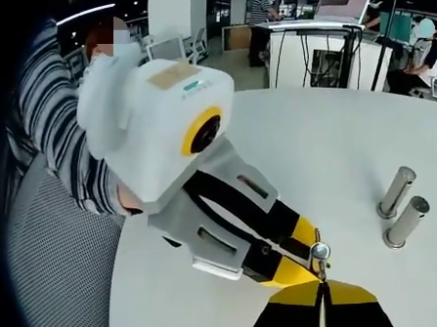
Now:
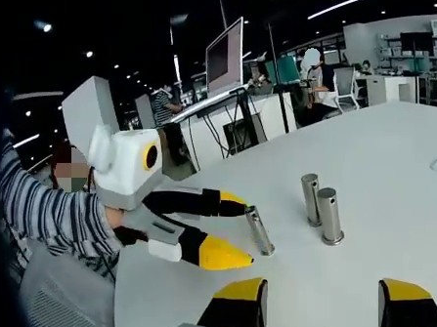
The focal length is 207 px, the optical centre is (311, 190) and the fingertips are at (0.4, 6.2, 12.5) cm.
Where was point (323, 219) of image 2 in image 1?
[398, 220]
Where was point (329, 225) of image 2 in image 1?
[400, 232]
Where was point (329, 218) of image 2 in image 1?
[406, 227]
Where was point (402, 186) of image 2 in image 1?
out of view
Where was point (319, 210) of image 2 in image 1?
[399, 210]
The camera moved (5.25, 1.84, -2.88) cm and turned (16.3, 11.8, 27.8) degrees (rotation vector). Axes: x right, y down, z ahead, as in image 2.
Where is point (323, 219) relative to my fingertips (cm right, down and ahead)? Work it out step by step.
In image 1: (398, 220)
Lens distortion: too large to triangulate
Estimated depth ≈ 21.5 cm
Right of the camera = (x − centre x) × depth ÷ focal length = (323 − 311) × 21.5 ÷ 207 = 1.2 cm
Down from the camera = (y − centre y) × depth ÷ focal length = (219 − 190) × 21.5 ÷ 207 = 3.0 cm
From the fingertips = (right, down, depth) − fingertips = (1.2, 3.0, 21.5) − (0.4, 6.2, 12.5) = (0.8, -3.2, 9.0) cm
Would closing now pinch that exact spot? no
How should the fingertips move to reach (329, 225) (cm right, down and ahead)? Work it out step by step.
In image 1: (400, 232)
Lens distortion: too large to triangulate
Estimated depth ≈ 21.6 cm
Right of the camera ≈ 2.0 cm
Down from the camera ≈ 3.8 cm
From the fingertips = (right, down, depth) − fingertips = (2.0, 3.8, 21.6) − (0.4, 6.2, 12.5) = (1.6, -2.4, 9.1) cm
Would closing now pinch that exact spot? no
